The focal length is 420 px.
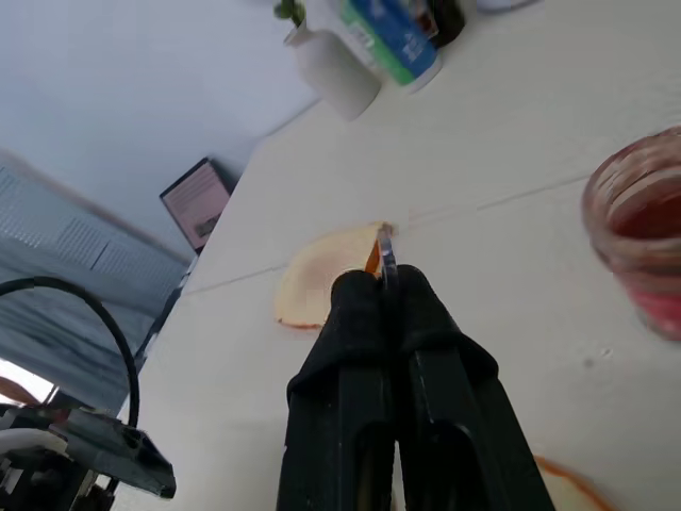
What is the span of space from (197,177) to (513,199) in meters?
0.92

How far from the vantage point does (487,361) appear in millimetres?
66

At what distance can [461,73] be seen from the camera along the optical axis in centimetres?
44.8

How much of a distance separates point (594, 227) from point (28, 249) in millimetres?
1438

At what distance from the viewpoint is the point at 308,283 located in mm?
412

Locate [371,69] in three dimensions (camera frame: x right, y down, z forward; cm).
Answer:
(5.5, -27.8, 62.3)

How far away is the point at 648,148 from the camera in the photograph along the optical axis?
0.15m

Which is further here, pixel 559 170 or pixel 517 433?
pixel 559 170

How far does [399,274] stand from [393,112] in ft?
1.54

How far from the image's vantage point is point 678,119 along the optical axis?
0.24m

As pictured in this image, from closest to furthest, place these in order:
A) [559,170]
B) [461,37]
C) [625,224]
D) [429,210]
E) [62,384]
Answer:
[625,224] → [559,170] → [429,210] → [461,37] → [62,384]

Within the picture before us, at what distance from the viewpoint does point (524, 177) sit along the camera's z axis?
0.989ft

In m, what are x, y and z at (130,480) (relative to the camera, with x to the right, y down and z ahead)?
(-0.070, 0.078, 0.142)

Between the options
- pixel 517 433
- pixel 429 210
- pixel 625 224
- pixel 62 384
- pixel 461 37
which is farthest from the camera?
pixel 62 384

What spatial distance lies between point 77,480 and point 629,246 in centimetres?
24.8

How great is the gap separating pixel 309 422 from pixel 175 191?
46.70 inches

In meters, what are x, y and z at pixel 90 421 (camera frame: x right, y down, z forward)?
(-0.097, 0.066, 0.164)

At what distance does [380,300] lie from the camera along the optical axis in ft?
0.27

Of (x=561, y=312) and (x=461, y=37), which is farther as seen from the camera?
(x=461, y=37)

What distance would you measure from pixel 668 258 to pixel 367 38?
42.1cm

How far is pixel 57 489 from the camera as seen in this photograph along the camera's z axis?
0.595 feet

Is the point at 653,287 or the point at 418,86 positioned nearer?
the point at 653,287

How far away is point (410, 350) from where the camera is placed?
0.216ft
